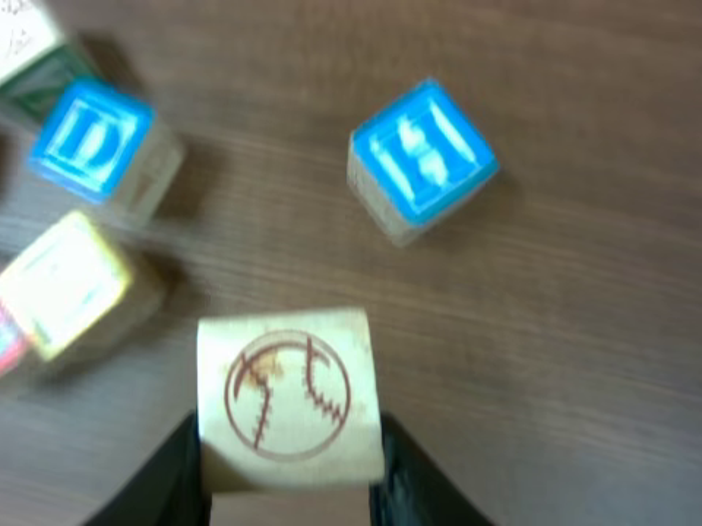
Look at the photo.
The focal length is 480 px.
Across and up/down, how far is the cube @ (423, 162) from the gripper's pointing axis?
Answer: The gripper should go 36 mm to the right and 41 mm up.
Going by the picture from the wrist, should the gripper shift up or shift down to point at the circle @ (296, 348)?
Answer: Up, in the image.
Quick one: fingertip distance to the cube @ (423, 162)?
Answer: That's about 81 mm.
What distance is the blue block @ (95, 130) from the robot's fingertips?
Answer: 104 mm.
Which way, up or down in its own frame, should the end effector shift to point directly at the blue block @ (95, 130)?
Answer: The gripper should go up.
